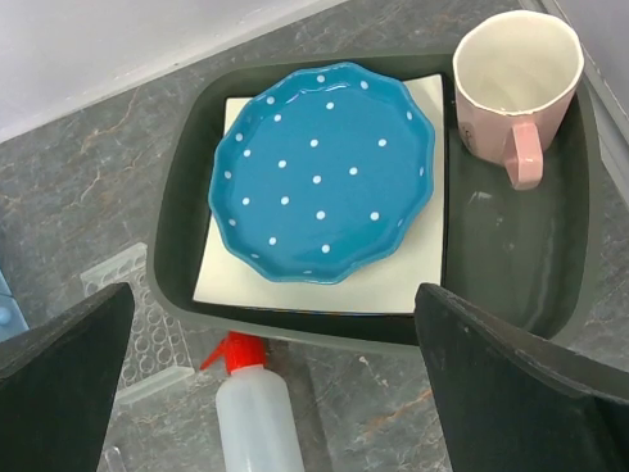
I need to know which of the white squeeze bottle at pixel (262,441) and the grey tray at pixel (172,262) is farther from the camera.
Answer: The grey tray, I'd say.
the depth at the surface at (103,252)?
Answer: Approximately 53.0cm.
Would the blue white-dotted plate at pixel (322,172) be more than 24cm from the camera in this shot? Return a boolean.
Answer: True
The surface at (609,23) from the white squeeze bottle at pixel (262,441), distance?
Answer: ~43.9cm
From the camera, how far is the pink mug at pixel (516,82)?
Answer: It's about 38.8cm away.
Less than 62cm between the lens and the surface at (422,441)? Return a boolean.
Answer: True
